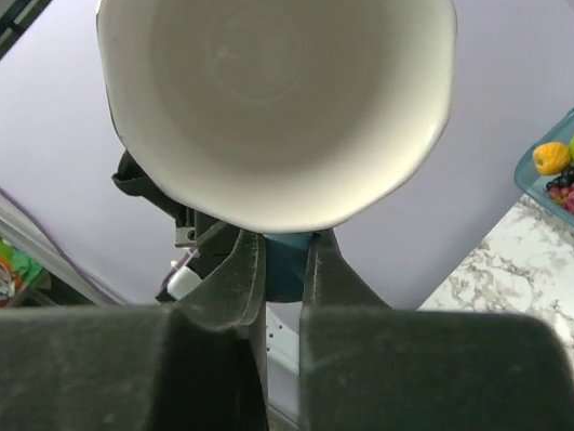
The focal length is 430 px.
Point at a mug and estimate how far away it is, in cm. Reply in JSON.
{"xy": [277, 43], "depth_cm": 11.9}
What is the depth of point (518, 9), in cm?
84.4
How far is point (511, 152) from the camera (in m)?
0.89
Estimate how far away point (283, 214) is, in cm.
11.0
